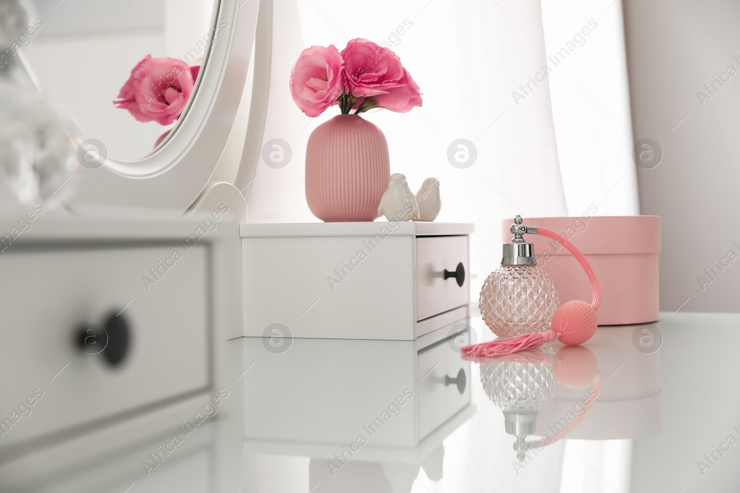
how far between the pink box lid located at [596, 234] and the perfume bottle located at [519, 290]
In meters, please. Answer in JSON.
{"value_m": 0.161}
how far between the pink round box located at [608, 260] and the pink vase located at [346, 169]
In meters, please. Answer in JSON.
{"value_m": 0.308}
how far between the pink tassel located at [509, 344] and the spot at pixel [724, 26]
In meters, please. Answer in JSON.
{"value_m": 0.757}
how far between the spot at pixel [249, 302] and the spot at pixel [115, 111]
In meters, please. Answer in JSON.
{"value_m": 0.255}
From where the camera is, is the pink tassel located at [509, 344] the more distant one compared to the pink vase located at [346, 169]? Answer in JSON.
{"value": false}
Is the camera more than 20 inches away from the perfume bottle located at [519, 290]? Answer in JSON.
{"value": true}
